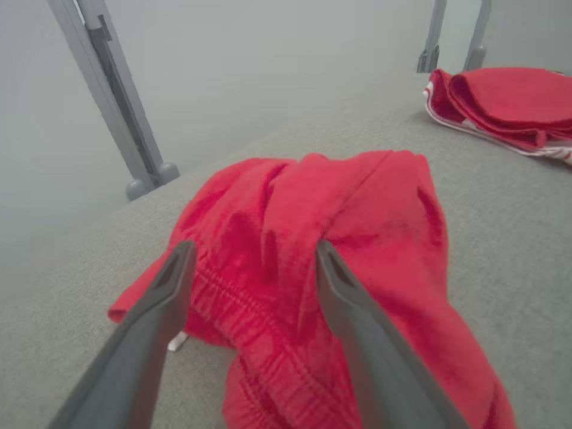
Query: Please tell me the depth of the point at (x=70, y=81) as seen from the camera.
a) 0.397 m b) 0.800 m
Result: a
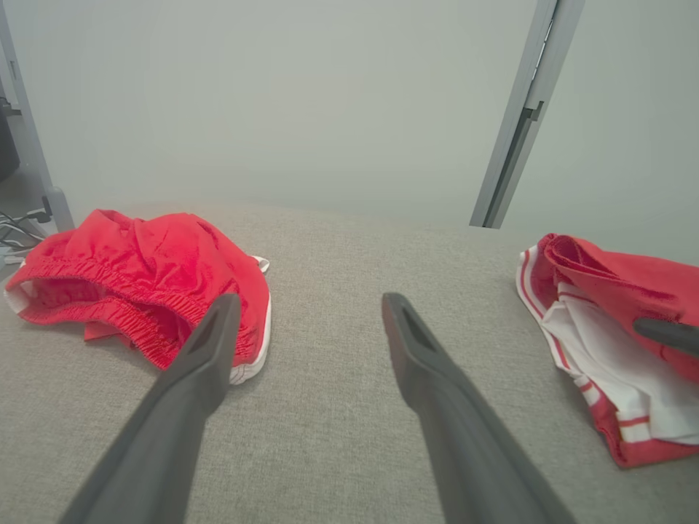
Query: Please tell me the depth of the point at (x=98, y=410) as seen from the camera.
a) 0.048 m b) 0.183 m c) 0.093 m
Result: b
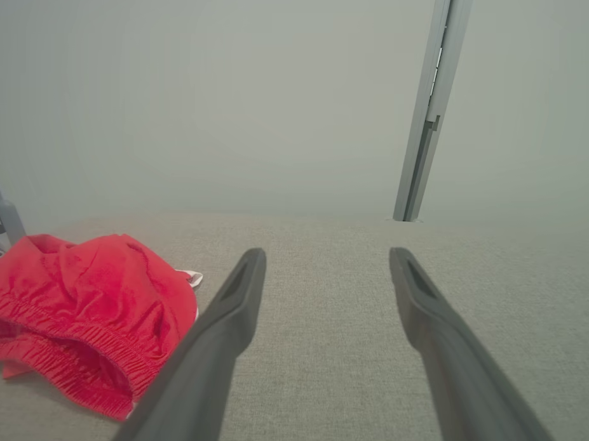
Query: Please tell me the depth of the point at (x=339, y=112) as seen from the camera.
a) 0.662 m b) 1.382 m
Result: a
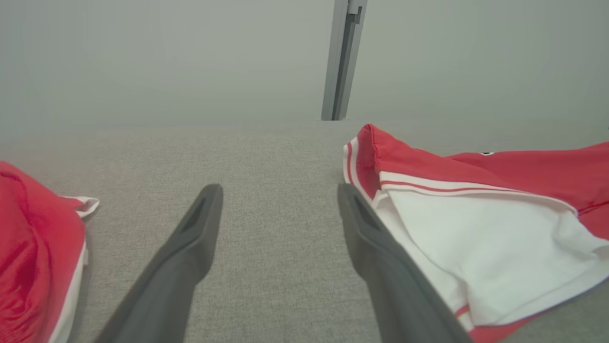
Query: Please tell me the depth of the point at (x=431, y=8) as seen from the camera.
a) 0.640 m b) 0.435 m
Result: a
